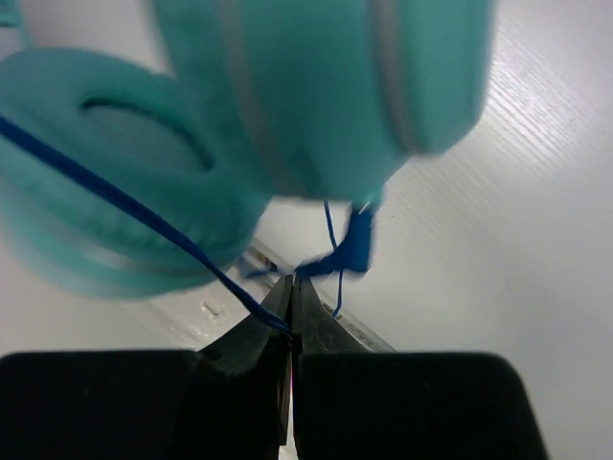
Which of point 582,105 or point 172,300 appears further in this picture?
point 172,300

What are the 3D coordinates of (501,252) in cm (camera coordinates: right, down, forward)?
(16.7, 1.7, 32.6)

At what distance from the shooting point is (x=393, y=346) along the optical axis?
0.362 m

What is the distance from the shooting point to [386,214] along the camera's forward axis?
1.071 ft

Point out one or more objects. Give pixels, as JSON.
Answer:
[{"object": "teal ear cups", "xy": [286, 96]}]

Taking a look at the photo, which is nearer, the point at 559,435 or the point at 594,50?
the point at 594,50

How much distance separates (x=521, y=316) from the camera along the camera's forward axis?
13.43 inches

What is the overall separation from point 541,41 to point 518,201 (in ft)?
0.398

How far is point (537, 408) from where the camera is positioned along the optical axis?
14.45 inches

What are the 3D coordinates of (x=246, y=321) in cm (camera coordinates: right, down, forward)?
(-1.5, 2.2, 9.4)

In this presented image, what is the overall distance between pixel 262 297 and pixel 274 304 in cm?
25.7

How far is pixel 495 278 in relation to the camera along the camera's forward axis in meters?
0.333

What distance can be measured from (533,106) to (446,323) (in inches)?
7.75

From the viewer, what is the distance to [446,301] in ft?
1.129

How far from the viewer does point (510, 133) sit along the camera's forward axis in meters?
0.298

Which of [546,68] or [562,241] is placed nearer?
[546,68]

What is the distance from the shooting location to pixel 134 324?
38.0 centimetres

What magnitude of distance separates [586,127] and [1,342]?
1.950ft
